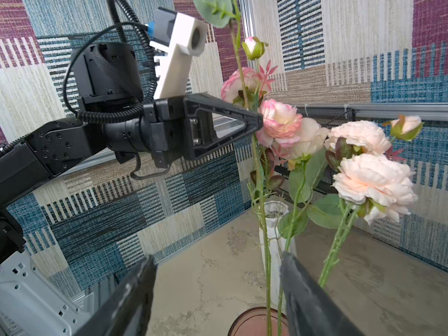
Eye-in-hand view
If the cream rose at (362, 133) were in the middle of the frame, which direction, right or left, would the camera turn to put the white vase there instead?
left
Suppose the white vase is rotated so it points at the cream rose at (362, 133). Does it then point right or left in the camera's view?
right
